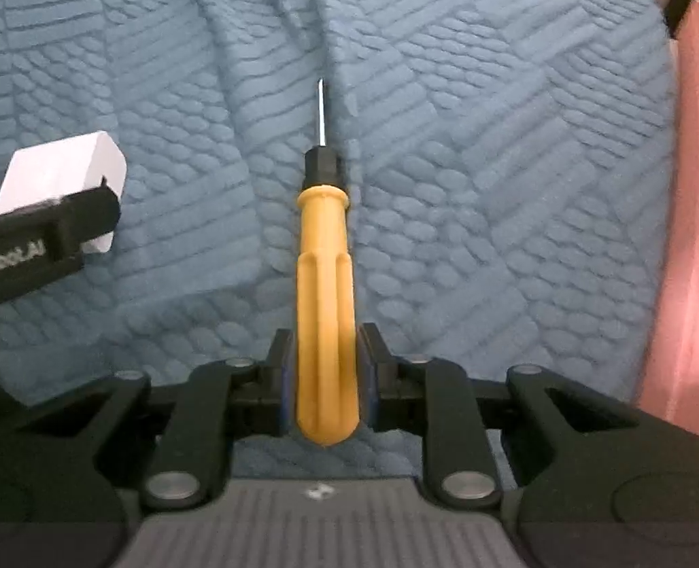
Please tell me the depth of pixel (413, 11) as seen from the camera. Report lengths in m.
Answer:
0.254 m
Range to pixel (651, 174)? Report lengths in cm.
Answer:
22.0 cm
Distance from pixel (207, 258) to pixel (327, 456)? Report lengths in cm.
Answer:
9.6 cm
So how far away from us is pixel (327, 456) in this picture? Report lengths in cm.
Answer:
18.4 cm
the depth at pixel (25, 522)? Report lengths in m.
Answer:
0.046 m
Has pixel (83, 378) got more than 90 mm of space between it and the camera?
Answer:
yes
